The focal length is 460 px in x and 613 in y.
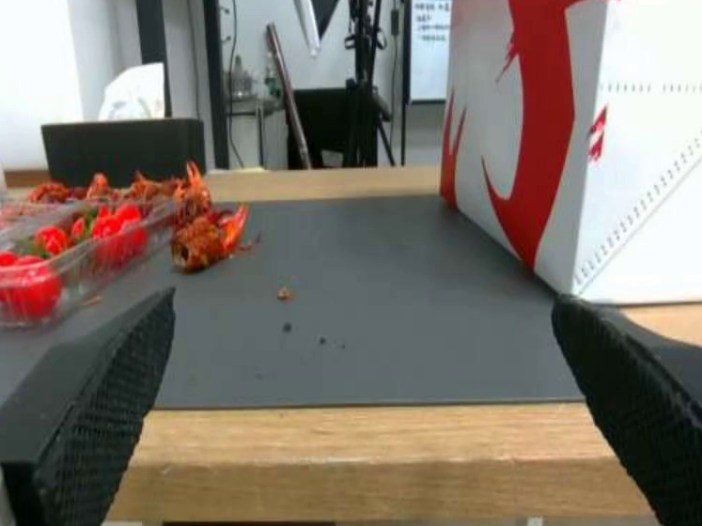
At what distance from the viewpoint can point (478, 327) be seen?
262 mm

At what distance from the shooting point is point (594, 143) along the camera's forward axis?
0.262 m

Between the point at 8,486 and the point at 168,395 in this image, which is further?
the point at 168,395

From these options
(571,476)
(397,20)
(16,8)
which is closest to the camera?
(571,476)

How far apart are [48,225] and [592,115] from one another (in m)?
0.421

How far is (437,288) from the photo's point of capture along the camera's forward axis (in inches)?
12.24

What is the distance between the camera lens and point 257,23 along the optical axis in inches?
105.41

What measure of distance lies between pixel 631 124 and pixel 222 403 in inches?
9.69

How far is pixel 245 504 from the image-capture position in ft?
0.569

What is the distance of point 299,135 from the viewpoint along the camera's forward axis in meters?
2.643

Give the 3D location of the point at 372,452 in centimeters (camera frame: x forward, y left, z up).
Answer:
(17.4, -0.8, -5.5)

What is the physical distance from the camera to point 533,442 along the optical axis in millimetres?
176

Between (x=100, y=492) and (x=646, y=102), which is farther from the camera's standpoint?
(x=646, y=102)

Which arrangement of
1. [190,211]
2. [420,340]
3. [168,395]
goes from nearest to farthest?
[168,395], [420,340], [190,211]

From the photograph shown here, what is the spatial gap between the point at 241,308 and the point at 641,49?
25.5 cm

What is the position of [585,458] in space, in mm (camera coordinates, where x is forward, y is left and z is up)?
(168, -85, -54)

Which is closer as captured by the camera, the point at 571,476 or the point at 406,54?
the point at 571,476

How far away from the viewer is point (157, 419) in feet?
0.641

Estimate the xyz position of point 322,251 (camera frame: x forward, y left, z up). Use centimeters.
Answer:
(39.5, 2.5, 0.7)

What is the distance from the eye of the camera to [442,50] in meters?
2.525

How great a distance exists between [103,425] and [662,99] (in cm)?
29.6

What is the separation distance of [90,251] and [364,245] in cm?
21.5

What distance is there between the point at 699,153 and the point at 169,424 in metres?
0.303
